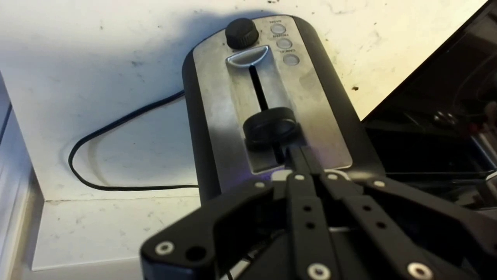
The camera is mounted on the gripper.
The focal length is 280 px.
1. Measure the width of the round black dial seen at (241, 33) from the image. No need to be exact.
0.03 m.
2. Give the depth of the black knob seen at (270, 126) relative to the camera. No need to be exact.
0.19 m.
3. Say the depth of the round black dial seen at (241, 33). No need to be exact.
0.23 m.
